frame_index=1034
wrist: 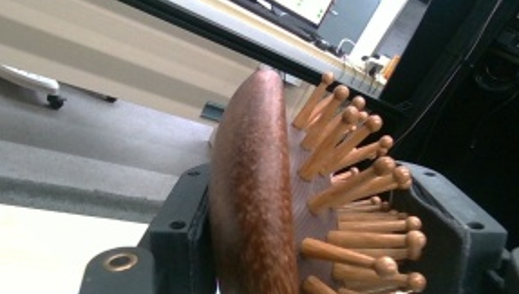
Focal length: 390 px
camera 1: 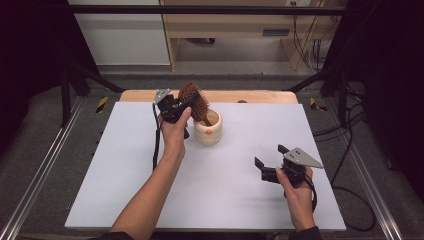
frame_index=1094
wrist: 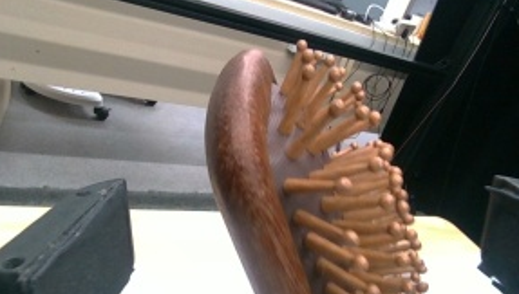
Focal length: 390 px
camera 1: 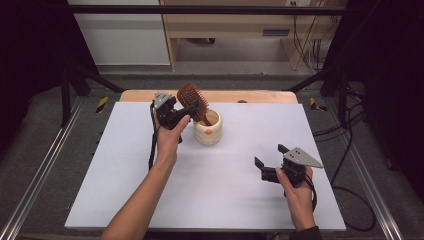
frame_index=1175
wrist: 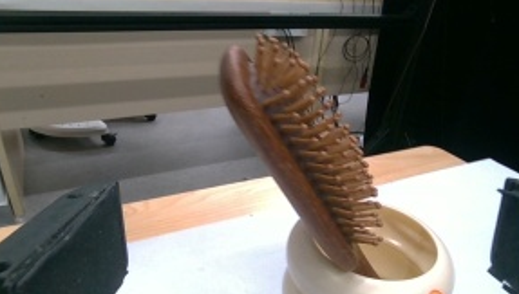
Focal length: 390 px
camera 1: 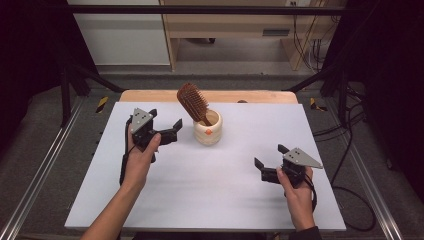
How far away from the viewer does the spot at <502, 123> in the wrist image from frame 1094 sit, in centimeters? 132.8cm.
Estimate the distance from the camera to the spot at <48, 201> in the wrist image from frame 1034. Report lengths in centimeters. 121.3cm.
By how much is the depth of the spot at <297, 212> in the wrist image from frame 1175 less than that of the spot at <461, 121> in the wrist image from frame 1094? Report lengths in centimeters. 112.9cm.
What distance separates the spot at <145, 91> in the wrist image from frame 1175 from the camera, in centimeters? 138.3cm.
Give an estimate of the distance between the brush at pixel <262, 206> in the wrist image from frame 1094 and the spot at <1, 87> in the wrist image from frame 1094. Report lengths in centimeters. 170.4cm.
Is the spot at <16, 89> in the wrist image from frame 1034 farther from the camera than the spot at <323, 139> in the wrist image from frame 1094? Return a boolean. True
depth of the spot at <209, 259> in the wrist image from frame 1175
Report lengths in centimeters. 35.3cm.
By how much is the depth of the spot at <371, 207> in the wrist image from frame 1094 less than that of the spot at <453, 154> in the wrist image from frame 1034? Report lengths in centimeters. 130.1cm.
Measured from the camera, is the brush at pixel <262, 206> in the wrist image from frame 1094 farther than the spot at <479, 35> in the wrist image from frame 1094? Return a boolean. False
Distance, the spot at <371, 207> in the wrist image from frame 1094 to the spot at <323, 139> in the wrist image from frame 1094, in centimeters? 1.8cm.
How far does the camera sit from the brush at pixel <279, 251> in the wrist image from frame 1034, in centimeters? 7.0cm.
